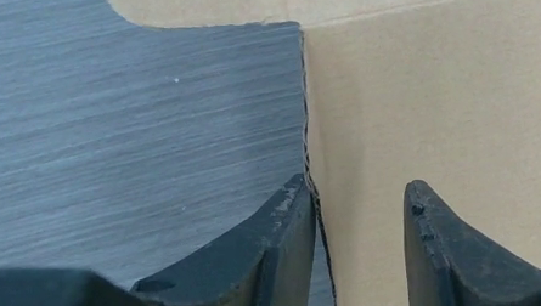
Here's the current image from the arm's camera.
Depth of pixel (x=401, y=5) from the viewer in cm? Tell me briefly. Roughly 17.2 cm.
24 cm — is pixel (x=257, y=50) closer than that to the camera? No
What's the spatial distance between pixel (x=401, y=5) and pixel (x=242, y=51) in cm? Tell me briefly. Approximately 19.7 cm.
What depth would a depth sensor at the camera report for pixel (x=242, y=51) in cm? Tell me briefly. Roughly 35.8 cm.
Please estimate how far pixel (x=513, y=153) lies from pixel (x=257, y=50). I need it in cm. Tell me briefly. Best guess: 19.6 cm.
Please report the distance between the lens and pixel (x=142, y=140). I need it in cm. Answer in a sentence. The depth is 34.8 cm.
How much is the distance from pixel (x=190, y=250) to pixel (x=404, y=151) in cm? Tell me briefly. Approximately 17.5 cm.
